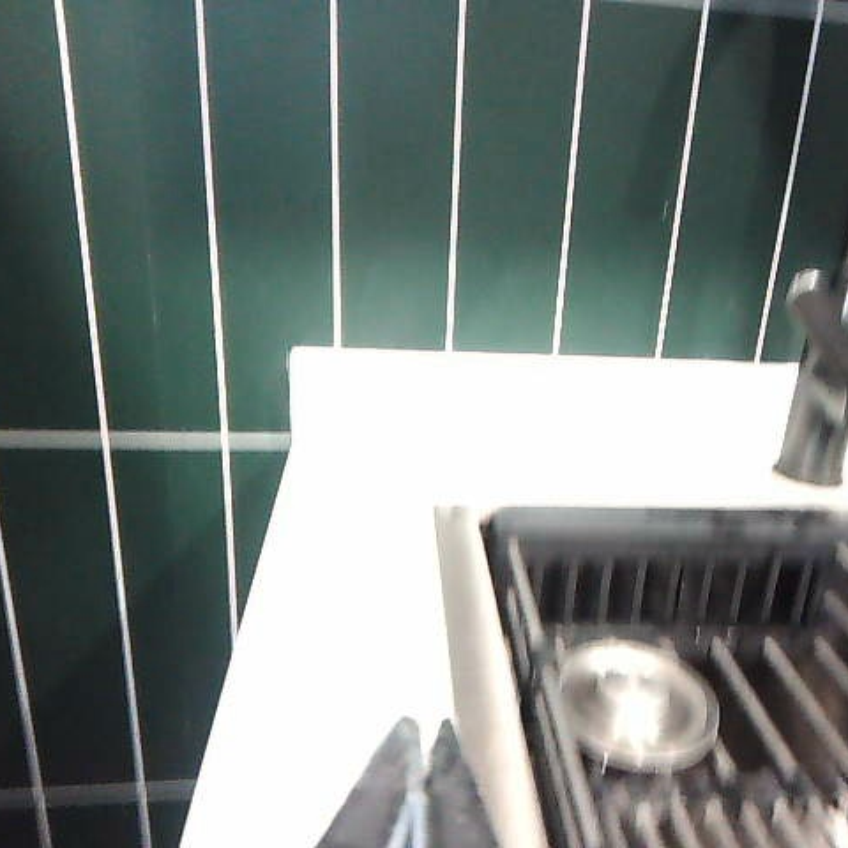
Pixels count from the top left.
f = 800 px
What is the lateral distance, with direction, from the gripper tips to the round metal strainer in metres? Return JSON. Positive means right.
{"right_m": 0.075}

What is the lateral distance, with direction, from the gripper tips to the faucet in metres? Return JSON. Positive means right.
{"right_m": 0.201}

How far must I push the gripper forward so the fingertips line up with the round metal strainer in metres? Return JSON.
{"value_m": 0.208}

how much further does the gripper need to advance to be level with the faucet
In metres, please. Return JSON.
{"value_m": 0.348}

